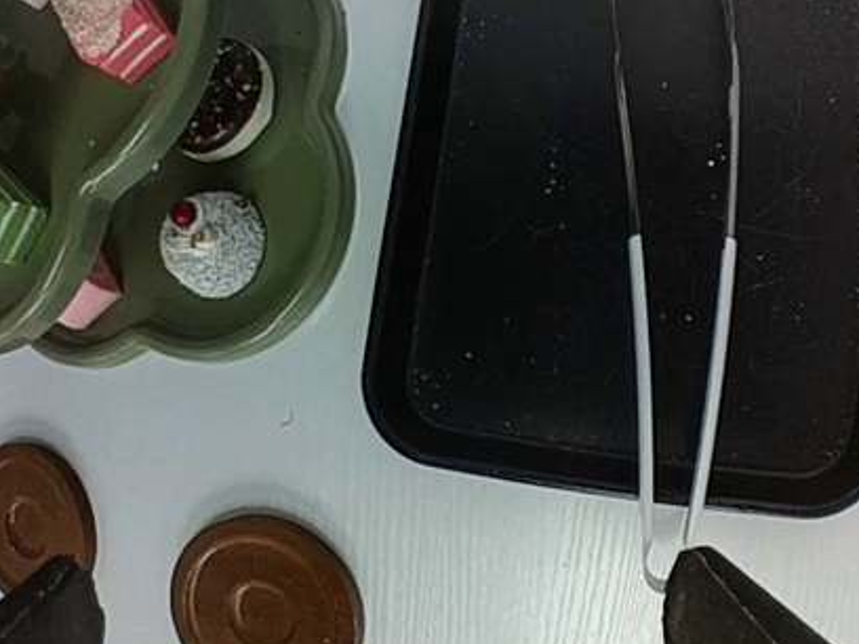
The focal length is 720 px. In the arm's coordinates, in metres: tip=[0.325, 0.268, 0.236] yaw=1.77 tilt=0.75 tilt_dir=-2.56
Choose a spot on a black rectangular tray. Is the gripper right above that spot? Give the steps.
Black rectangular tray: at (497, 365)
Spot straight below the gripper: (555, 459)
Gap right in the image ~ -0.027 m
Gap up in the image ~ 0.045 m
Image right, in the arm's axes = (cos(yaw), sin(yaw)) = (cos(1.77), sin(1.77)) = (-0.198, 0.980)
Image up, in the arm's axes = (-sin(yaw), cos(yaw)) = (-0.980, -0.198)
Move = gap right * image right + gap up * image up = -0.027 * (-0.198, 0.980) + 0.045 * (-0.980, -0.198) = (-0.039, -0.035) m
New position = tip + move = (0.325, 0.268) + (-0.039, -0.035) = (0.286, 0.233) m
Distance to move = sqrt((-0.039)**2 + (-0.035)**2) = 0.052 m
Lined up (within 0.02 m)? 0.052 >= 0.02, so no
